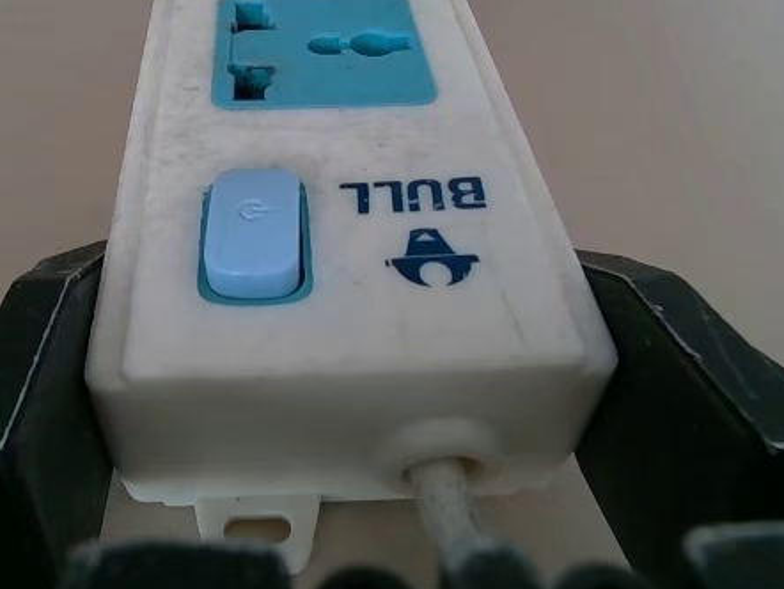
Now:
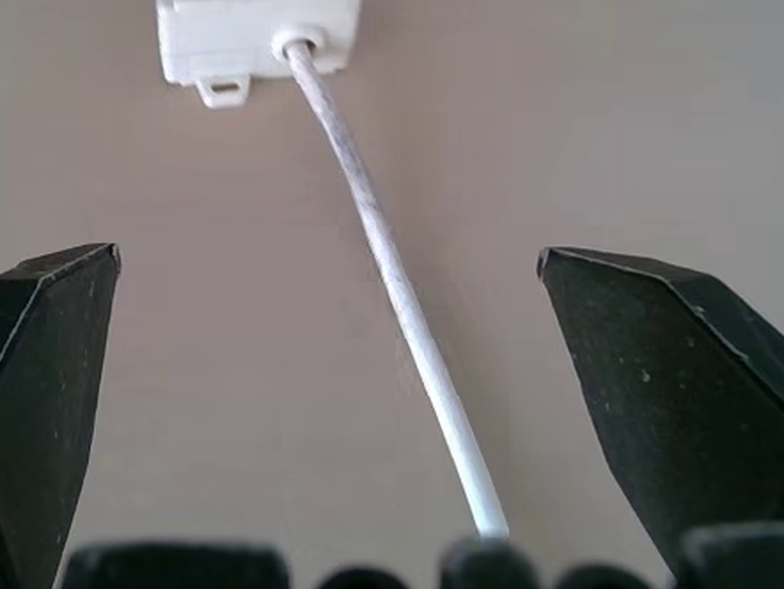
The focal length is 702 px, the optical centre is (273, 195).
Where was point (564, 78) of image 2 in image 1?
hidden
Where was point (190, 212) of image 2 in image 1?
out of view
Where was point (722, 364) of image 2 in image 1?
on the gripper
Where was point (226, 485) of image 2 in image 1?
out of view
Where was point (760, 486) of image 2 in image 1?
on the gripper
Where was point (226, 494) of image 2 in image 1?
out of view
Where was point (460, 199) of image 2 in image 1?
out of view
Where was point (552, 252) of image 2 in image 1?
on the gripper
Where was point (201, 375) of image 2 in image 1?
out of view
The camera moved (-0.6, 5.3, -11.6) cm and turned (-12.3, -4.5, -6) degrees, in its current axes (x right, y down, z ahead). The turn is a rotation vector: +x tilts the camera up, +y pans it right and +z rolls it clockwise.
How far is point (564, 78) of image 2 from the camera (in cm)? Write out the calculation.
In image 1: hidden, so can't triangulate
Depth ≈ 23.7 cm
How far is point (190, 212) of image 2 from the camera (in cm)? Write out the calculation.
In image 1: out of view, so can't triangulate
Depth ≈ 19.8 cm
